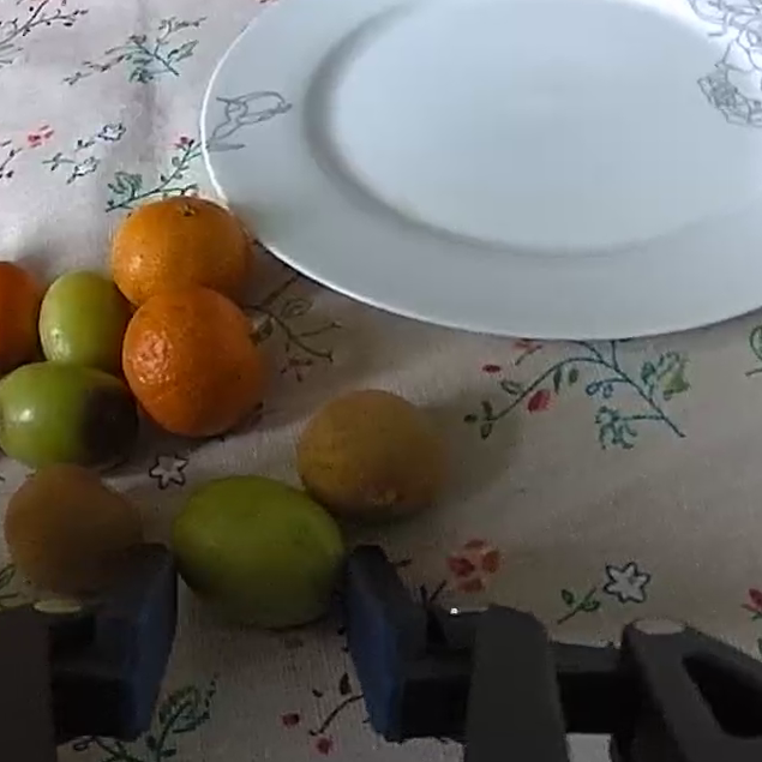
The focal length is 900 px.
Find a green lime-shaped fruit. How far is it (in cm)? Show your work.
Pixel: (258, 547)
Opposite edges: (231, 621), (280, 482)
Span in pixels = √((280 - 231)² + (621 - 482)²) = 147 px
Physical span ≈ 2.7 cm
Distance from the camera = focal length × physical span / span in pixels = 900 × 2.7 / 147 = 16.5 cm
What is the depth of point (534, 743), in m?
0.068
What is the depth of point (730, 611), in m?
0.147
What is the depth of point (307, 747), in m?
0.152
